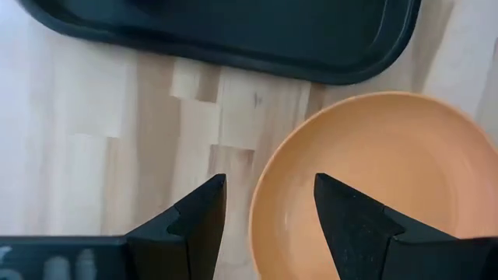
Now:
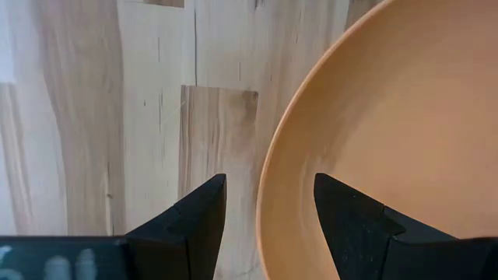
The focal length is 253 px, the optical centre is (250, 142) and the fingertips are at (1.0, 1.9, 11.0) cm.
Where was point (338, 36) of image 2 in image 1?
[300, 123]
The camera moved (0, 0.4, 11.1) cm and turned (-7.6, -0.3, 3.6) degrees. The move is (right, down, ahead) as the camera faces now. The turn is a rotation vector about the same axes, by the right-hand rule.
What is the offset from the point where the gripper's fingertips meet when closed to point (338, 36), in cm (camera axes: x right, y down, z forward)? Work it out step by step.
Match in image 1: (300, 123)
Lens distortion: small
Corrected for the turn = (300, 123) rotated by (7.6, 0.3, -3.6) degrees = (300, 85)
Shift in y = 85 - 36 = 49 px
Pixels from centre = 85 - 142 = -57 px
Depth = (focal length * move down - pixels from centre * move ahead) / shift = (253 * 0.4 - (-57) * 11.1) / 49 = (101.2 - (-632.7)) / 49 = 733.9 / 49 = 15.0 cm
Right of the camera = (x - centre x) * depth / focal length = (338 - 250) * 15.0 / 253 = 5.2 cm
Down from the camera = (y - centre y) * depth / focal length = (36 - 142) * 15.0 / 253 = -6.3 cm
From the fingertips = (right, down, depth) - fingertips = (5.2, -6.3, 15.0) - (1.0, 1.9, 11.0) = (4.2, -8.2, 4.0) cm
Would closing now pinch that exact spot? no
